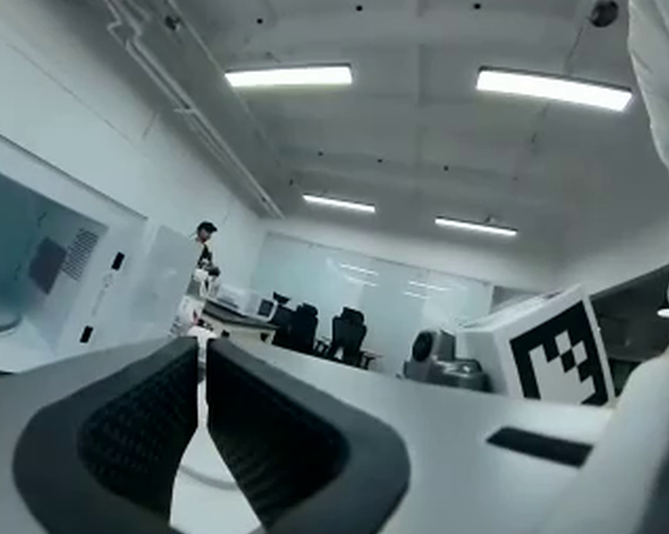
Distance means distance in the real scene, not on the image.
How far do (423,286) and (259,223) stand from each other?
3.39m

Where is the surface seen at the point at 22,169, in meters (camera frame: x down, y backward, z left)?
(-0.081, -0.191, 0.287)

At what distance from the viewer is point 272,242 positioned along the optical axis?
6.16m

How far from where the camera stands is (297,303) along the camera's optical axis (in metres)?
5.88

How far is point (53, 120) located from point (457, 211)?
6318mm

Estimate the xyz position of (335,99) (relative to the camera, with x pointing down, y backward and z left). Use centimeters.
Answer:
(-212.8, -387.3, -12.6)

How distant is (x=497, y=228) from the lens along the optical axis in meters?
4.87

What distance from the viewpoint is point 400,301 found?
5795 mm

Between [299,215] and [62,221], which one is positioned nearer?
[62,221]

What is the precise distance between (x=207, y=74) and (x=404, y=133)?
2.82m

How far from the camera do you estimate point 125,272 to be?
0.34 meters

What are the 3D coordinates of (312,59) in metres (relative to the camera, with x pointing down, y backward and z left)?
(-2.314, -3.192, 0.104)

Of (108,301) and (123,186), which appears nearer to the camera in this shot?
(108,301)

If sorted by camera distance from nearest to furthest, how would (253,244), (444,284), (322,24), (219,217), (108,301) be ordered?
(108,301)
(322,24)
(219,217)
(444,284)
(253,244)

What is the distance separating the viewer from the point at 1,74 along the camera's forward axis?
1237mm

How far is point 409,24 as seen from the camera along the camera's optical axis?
2.56m

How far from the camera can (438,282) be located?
229.00 inches

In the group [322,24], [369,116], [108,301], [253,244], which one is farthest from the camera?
[253,244]

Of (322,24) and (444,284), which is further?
(444,284)

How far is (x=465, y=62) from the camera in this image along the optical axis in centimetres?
291.8

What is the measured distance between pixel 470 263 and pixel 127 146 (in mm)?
5646

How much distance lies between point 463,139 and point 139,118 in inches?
165.73

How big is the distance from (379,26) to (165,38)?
2.25 metres
